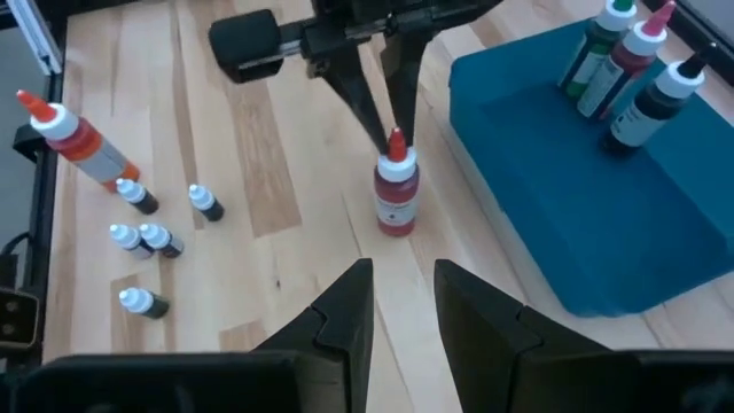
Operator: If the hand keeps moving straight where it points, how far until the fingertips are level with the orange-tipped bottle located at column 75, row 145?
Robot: 21.0 cm
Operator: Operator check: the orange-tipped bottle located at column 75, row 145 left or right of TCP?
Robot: left
